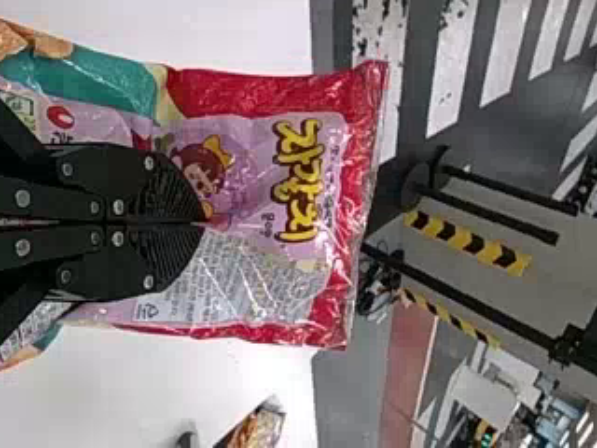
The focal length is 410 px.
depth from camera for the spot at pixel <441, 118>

approx. 2503 millimeters

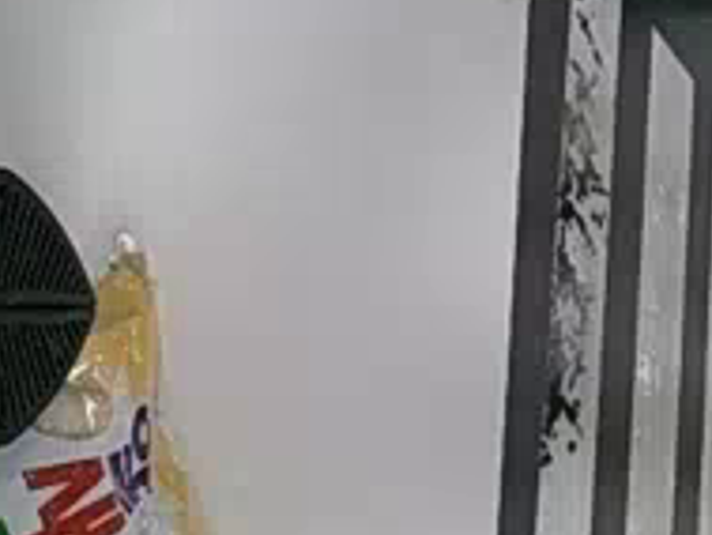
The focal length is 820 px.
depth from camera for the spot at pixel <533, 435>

approx. 2256 millimeters

